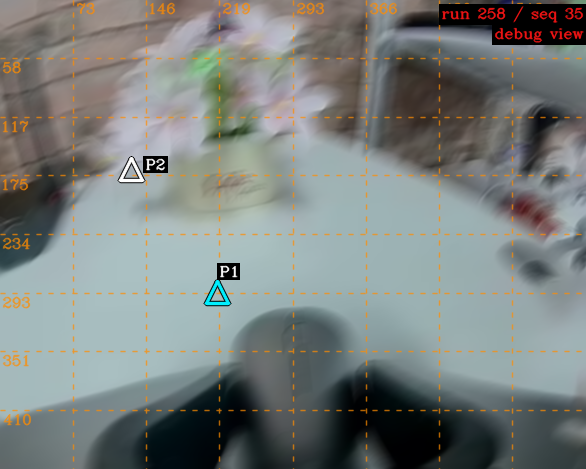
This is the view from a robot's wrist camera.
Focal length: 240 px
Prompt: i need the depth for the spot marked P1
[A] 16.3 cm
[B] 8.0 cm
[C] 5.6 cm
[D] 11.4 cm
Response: [A] 16.3 cm

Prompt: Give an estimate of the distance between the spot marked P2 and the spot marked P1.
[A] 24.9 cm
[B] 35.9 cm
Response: [B] 35.9 cm

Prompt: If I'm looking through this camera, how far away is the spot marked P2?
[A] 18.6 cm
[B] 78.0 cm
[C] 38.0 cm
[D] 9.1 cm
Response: [C] 38.0 cm

